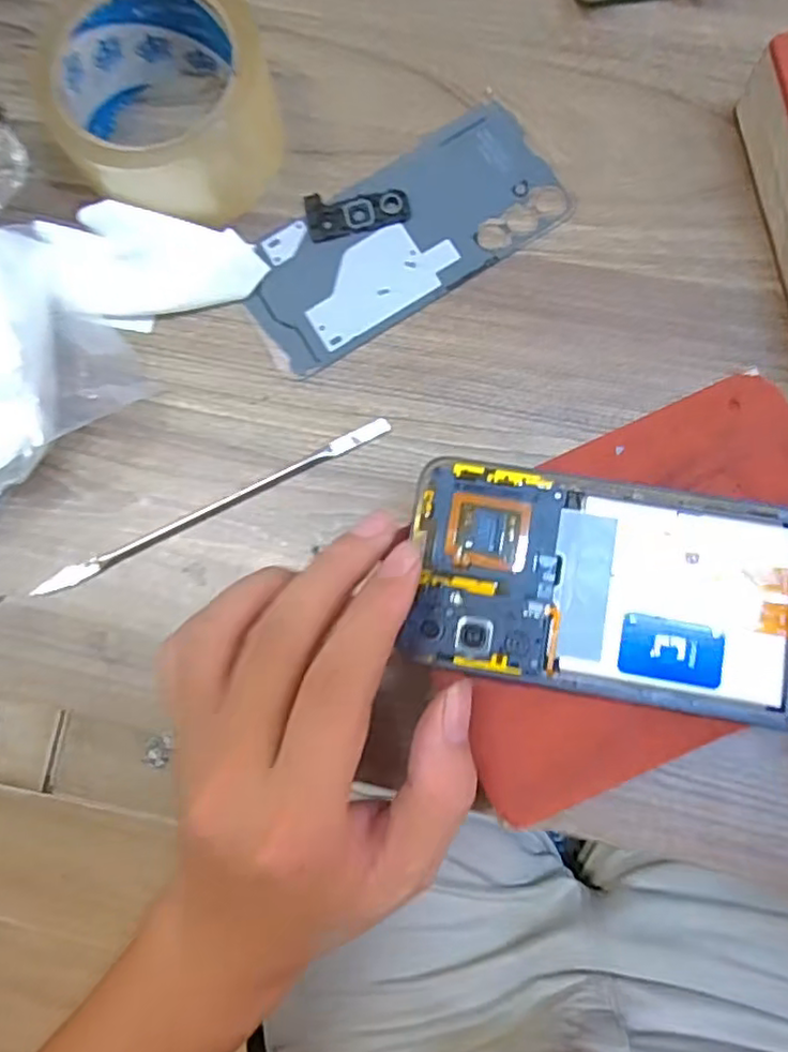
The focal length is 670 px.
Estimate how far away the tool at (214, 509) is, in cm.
29.8
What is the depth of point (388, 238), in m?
0.308
